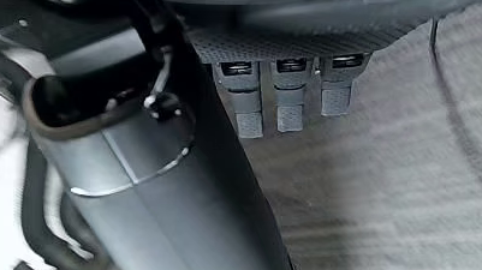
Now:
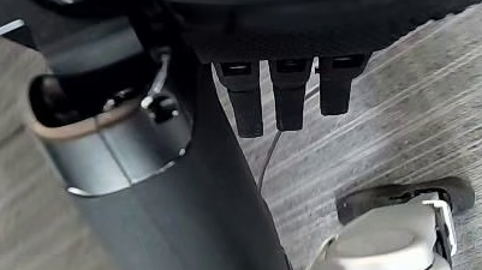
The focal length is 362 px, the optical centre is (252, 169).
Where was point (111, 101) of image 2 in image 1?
on the gripper
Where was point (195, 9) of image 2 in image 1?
on the gripper
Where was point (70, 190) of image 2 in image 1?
on the gripper
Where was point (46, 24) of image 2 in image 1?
on the gripper
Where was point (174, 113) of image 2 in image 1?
on the gripper
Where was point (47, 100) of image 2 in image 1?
on the gripper
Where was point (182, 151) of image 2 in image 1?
on the gripper
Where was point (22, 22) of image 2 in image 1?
on the gripper
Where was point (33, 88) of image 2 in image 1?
on the gripper
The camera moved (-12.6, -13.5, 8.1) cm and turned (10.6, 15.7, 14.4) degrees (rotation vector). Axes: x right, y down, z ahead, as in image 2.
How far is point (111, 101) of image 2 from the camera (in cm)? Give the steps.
Match in image 1: it moves with the camera, so can't triangulate
Depth by eye ≈ 6.5 cm
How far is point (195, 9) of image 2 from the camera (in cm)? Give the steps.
Match in image 1: it moves with the camera, so can't triangulate
Depth by eye ≈ 5.8 cm
